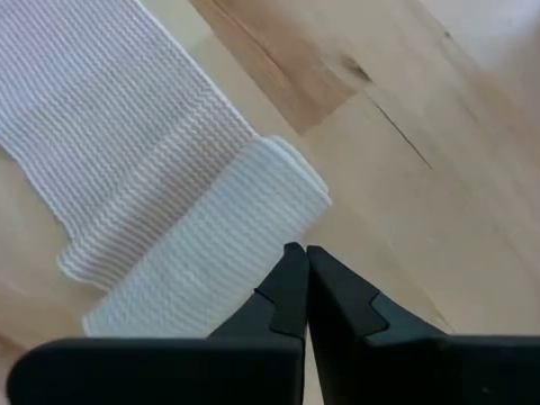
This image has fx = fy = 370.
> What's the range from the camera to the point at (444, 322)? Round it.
16 centimeters
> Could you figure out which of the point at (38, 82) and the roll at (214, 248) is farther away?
the point at (38, 82)
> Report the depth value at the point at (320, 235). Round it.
17 centimeters
